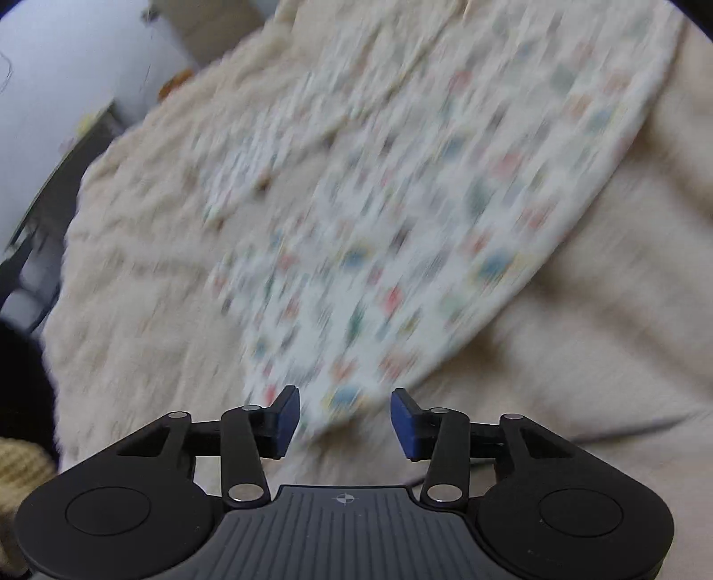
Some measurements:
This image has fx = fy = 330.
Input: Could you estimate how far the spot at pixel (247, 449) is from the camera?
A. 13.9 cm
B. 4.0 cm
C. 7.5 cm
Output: C
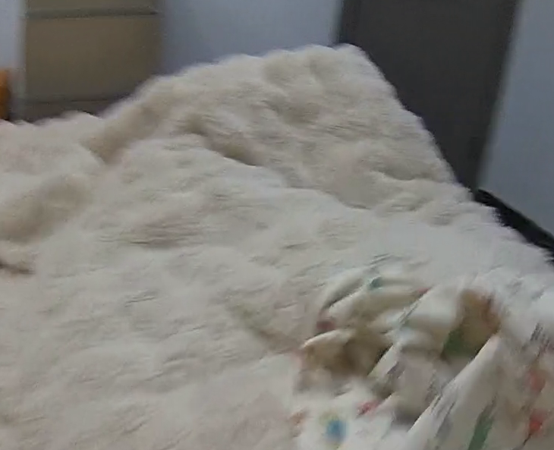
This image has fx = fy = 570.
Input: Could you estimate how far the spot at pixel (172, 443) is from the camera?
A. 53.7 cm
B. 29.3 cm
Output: B
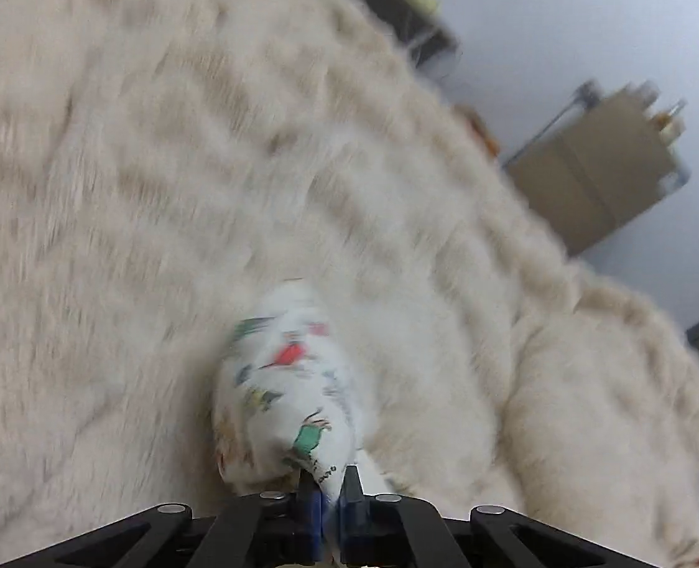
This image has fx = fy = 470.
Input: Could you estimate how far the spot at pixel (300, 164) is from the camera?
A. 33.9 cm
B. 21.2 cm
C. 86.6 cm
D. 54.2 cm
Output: A
